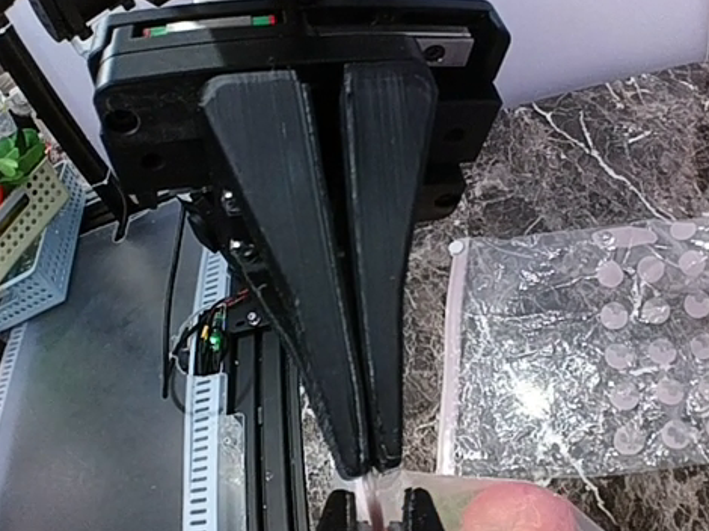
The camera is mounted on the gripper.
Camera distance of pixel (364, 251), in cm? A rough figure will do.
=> Looks like 9 centimeters.
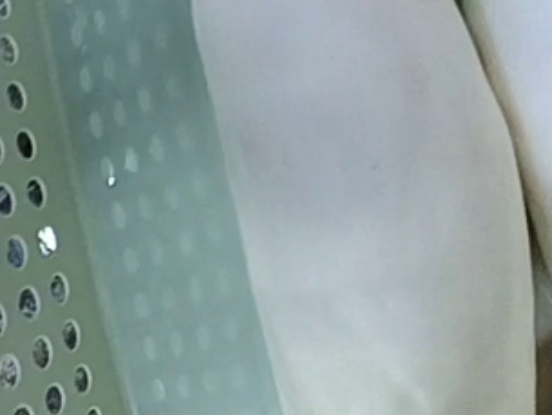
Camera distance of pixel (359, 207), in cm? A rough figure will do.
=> Looks like 11 centimeters.
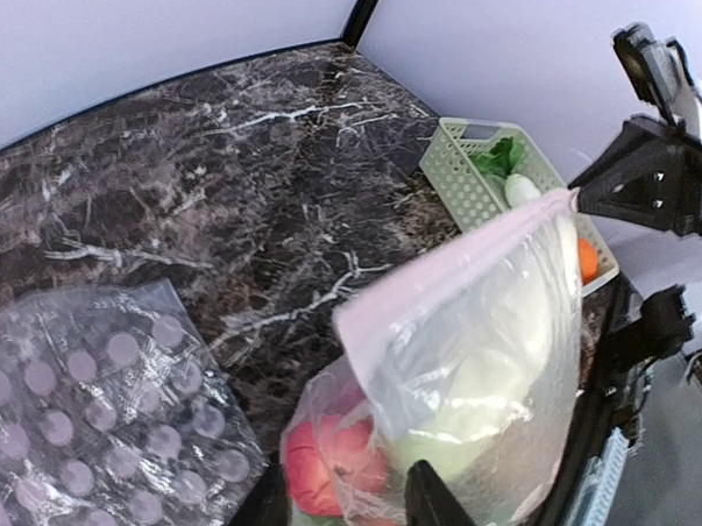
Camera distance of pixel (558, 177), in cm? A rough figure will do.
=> Looks like 57 centimeters.
